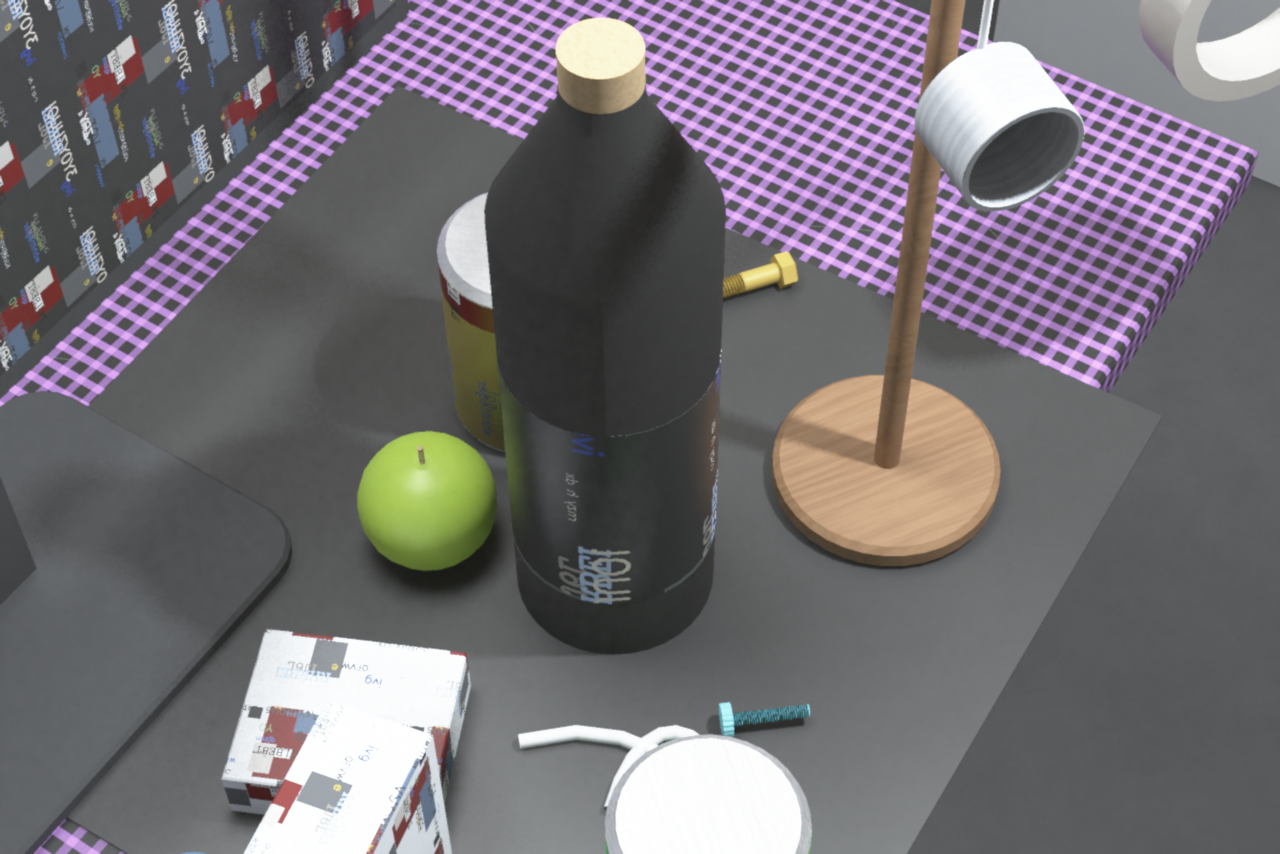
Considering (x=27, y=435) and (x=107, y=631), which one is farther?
(x=27, y=435)

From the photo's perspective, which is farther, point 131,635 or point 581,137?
point 131,635

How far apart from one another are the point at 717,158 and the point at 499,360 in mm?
332

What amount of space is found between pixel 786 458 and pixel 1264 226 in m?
1.463

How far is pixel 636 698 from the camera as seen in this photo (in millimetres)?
942

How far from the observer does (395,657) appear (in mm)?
923

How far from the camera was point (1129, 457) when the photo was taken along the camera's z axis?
1020 mm

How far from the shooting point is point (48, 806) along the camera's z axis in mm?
901

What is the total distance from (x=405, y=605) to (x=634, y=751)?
12.8 cm

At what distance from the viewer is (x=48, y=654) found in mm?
946

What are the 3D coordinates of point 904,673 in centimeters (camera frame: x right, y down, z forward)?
(11.4, 10.6, 94.9)

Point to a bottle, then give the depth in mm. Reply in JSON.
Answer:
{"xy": [609, 353], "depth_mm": 795}

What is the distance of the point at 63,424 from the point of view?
1023 mm

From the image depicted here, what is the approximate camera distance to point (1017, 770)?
192.4cm

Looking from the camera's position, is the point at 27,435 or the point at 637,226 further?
the point at 27,435

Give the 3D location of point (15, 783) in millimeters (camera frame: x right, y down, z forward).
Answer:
(-258, 147, 908)

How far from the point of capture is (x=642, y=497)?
868 millimetres

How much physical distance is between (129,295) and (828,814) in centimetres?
43.9
